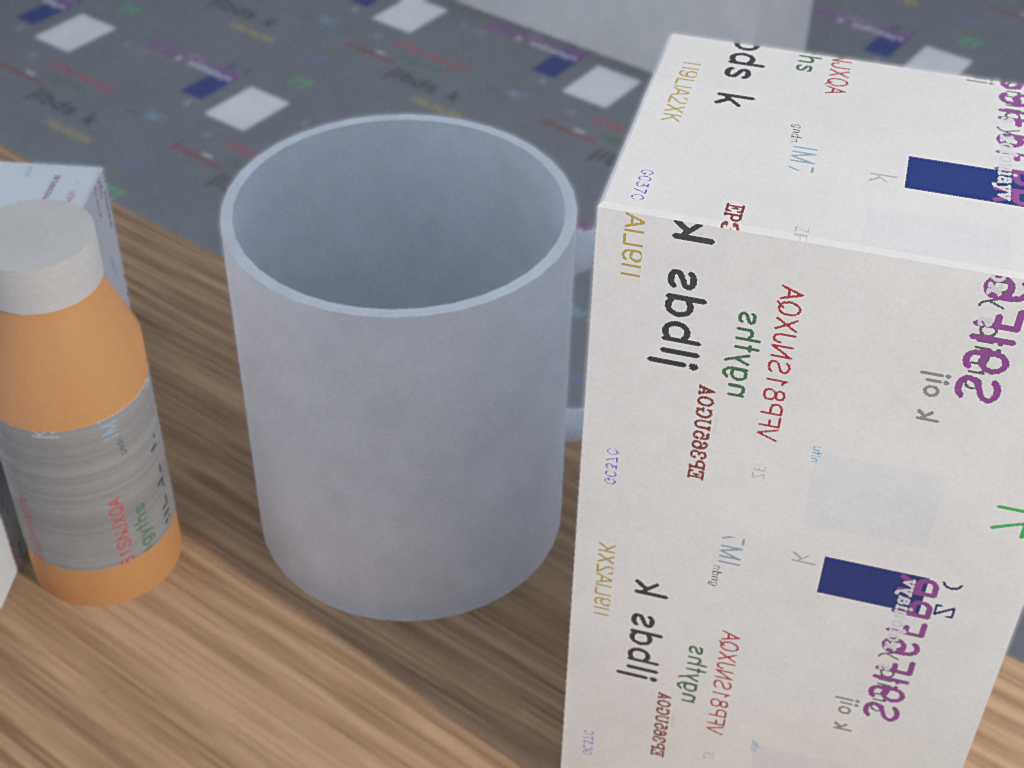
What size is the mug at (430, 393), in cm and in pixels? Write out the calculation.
Physical span: about 14.0 cm
Edges: (392, 114), (461, 613)
Apparent span = sqrt((461 - 392)^2 + (613 - 114)^2) = 504 px
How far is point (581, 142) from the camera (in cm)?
185.5
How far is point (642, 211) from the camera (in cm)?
25.2
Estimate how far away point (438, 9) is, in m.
2.12
